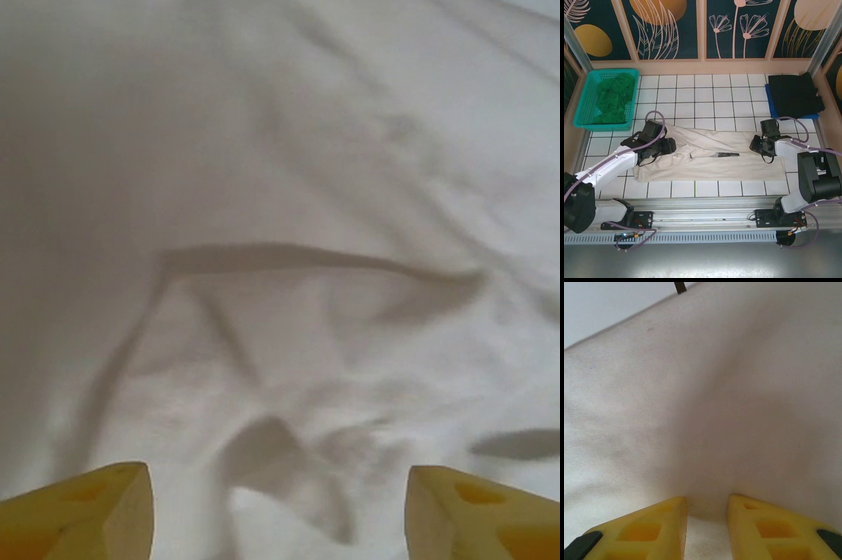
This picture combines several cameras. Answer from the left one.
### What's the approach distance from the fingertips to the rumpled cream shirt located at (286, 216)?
roughly 10.2 centimeters

